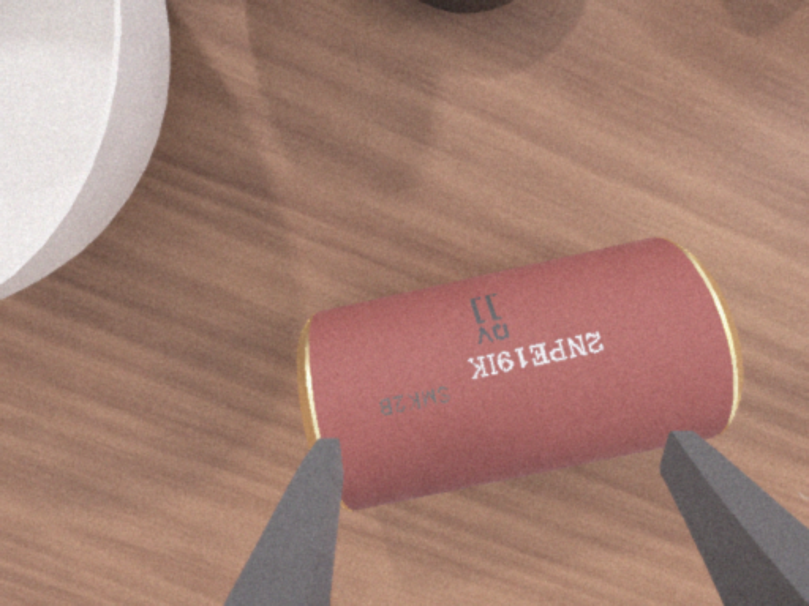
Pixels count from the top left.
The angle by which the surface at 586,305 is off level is 44 degrees.
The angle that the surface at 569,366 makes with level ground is 18 degrees.
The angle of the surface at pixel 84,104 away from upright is 90 degrees.
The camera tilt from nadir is 12 degrees.
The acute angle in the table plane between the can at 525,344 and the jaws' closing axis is 11 degrees.
